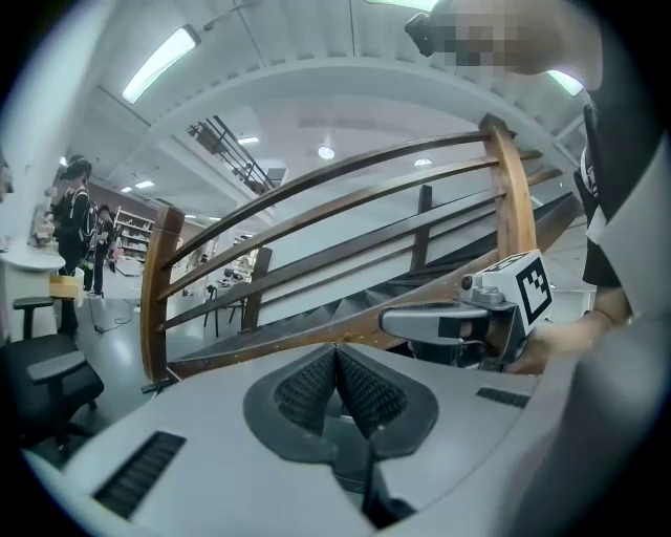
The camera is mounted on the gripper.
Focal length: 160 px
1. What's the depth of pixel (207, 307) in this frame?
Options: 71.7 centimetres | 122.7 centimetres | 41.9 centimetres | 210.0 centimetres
71.7 centimetres
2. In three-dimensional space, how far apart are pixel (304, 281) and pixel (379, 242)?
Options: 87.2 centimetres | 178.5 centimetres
178.5 centimetres
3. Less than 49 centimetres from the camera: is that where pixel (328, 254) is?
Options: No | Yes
No
